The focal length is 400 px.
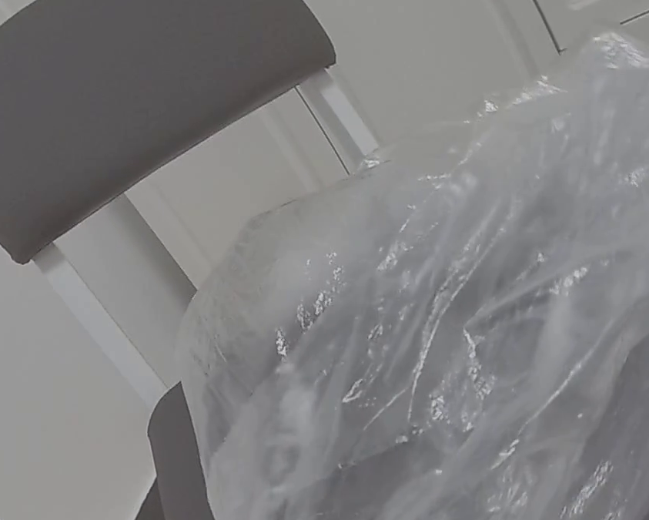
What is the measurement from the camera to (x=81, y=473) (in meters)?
0.58

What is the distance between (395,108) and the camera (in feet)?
2.17

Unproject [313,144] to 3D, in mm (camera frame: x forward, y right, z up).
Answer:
(694, -12, 195)

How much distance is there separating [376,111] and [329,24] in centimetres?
15.3

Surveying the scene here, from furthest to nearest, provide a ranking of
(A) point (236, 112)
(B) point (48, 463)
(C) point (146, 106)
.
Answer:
(B) point (48, 463) → (A) point (236, 112) → (C) point (146, 106)

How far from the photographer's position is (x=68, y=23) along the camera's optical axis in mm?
286

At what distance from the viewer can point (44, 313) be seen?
0.65 metres

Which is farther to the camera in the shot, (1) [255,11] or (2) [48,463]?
(2) [48,463]

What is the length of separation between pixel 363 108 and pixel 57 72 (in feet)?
1.59

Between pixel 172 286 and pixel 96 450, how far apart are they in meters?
0.40

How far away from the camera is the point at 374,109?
26.13 inches

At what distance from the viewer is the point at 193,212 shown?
2.496 ft

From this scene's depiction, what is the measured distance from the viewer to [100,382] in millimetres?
713

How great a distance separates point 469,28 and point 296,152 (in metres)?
0.34

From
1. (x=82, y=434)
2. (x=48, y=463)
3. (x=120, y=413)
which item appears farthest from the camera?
(x=120, y=413)

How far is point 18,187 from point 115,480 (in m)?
0.66

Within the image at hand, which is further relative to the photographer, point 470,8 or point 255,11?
point 470,8

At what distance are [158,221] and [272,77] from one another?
495mm

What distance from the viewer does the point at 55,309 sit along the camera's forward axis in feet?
2.22

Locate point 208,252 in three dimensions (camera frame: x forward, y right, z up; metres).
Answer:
(0.796, -0.232, 0.019)

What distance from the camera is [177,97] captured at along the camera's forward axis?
328 mm

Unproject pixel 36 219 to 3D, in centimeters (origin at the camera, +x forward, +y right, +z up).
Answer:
(26.5, -22.4, 4.1)

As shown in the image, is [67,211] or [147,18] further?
[147,18]
